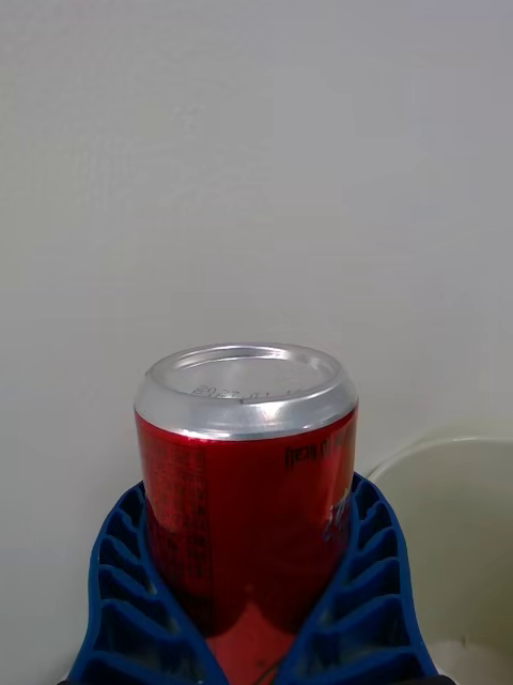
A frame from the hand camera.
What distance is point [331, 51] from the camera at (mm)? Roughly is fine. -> 219 millimetres
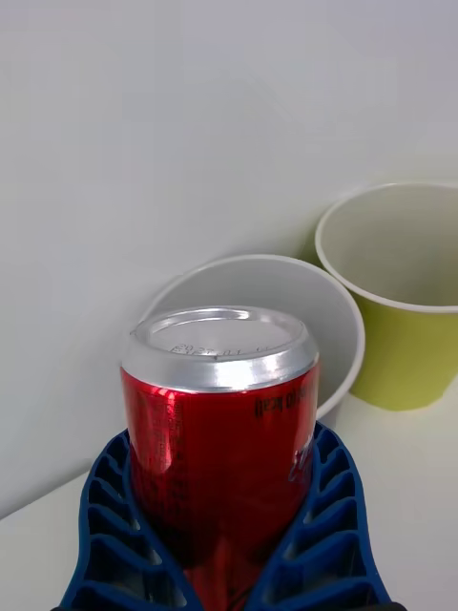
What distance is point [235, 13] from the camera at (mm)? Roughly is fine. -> 287 millimetres
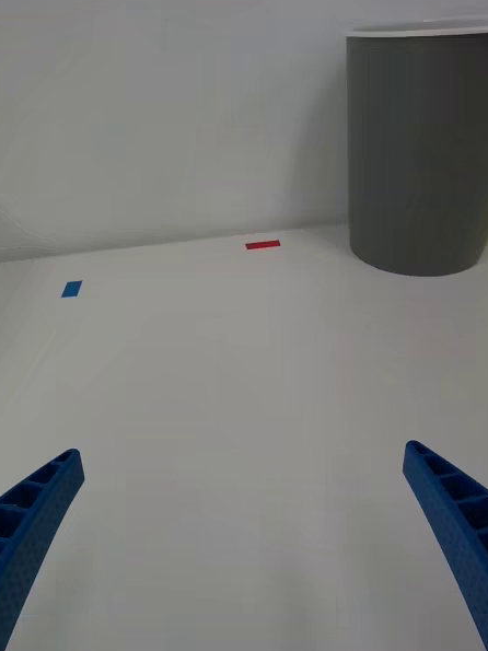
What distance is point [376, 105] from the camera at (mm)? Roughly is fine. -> 403 millimetres
